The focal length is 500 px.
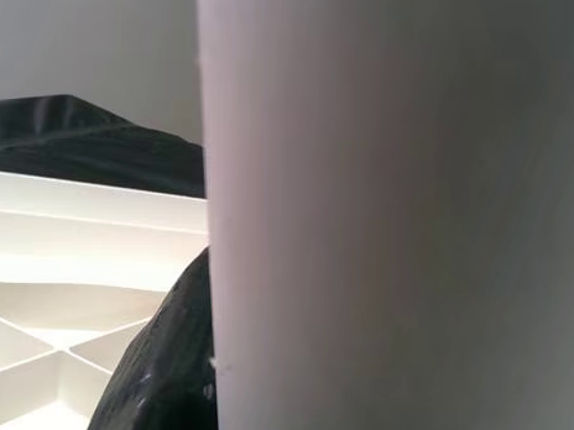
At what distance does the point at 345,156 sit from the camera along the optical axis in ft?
0.16

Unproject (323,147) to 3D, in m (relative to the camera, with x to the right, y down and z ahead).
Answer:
(0.004, -0.007, 0.050)

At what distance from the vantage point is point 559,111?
0.146 feet

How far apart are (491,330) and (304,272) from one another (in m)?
0.02

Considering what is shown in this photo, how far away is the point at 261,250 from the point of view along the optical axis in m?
0.06

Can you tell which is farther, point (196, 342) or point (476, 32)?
point (196, 342)

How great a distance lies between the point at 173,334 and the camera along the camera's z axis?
6.7 centimetres

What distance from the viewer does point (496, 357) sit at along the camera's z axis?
2.15 inches

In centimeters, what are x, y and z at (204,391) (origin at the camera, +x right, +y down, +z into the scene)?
(-1.0, 2.2, 6.3)

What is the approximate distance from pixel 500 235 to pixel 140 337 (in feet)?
0.16

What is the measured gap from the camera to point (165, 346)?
6.6 centimetres

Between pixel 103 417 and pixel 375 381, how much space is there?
1.33 inches

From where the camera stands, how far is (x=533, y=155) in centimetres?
4.6

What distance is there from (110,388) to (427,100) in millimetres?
53

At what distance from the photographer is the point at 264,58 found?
0.167 feet

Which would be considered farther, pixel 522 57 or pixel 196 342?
pixel 196 342

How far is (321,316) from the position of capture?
5.6 cm

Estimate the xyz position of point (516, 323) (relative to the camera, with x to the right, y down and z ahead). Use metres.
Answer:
(0.025, 0.012, 0.053)

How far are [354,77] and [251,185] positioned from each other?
1.8 cm
